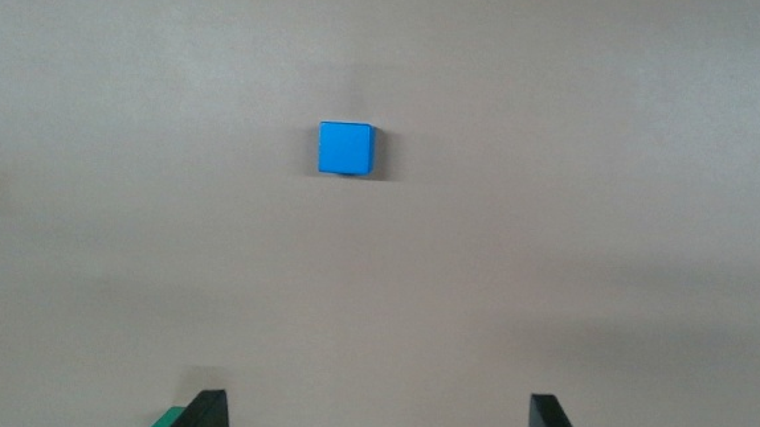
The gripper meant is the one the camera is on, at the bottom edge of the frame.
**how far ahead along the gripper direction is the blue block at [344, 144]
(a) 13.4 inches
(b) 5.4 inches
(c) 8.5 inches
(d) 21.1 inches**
(a)

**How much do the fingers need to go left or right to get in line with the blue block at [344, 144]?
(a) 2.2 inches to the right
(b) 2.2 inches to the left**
(b)

